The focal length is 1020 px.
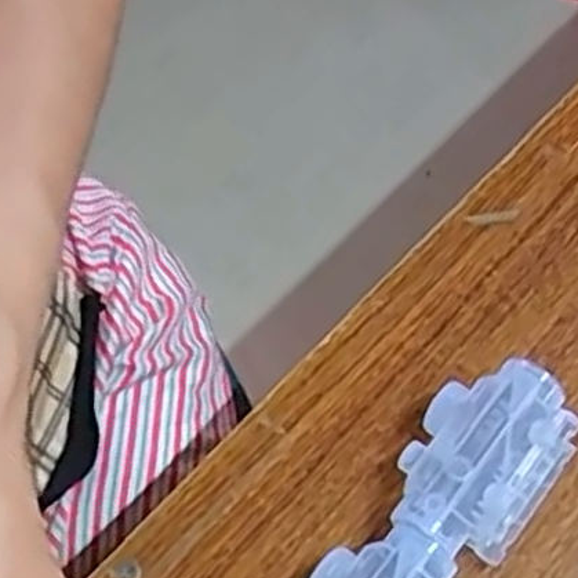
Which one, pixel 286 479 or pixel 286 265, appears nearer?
pixel 286 479

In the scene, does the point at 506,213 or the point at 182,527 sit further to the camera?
the point at 506,213

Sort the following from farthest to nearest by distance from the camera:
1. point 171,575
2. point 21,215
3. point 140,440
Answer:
point 140,440 → point 171,575 → point 21,215

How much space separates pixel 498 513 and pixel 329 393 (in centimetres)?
7.9

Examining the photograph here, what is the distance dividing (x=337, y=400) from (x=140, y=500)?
0.462ft

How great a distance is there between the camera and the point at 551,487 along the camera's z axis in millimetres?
343

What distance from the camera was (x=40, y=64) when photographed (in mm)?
307

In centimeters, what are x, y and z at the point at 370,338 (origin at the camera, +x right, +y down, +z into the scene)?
(3.0, 1.9, 37.7)

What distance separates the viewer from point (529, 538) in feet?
1.10

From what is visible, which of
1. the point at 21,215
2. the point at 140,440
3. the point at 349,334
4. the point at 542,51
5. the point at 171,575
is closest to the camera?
the point at 21,215

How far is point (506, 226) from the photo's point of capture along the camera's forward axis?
15.50 inches

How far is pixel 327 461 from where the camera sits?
0.36 meters

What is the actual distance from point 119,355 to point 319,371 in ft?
0.45

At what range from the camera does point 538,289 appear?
379 millimetres

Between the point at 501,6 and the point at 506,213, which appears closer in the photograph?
the point at 506,213

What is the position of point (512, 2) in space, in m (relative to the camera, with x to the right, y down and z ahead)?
(0.304, -0.390, 1.374)

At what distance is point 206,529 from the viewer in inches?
13.76

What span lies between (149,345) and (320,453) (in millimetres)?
155

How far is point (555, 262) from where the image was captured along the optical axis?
385mm

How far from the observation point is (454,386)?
1.136 ft

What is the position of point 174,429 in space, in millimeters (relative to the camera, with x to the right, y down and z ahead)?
(-54, 66, 482)

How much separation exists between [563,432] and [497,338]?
0.180 ft

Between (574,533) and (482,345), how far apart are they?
2.96 inches
